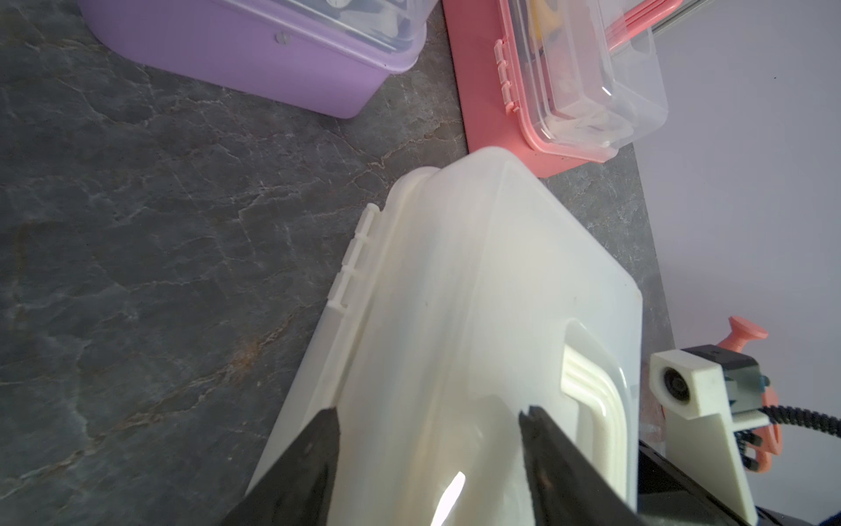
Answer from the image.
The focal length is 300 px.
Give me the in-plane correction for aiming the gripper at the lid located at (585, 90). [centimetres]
12 cm right / 9 cm up
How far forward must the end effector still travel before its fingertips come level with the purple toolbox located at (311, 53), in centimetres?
12 cm
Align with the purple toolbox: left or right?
Left
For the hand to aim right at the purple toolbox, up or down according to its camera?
Up
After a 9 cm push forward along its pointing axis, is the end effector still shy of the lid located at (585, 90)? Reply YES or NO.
YES
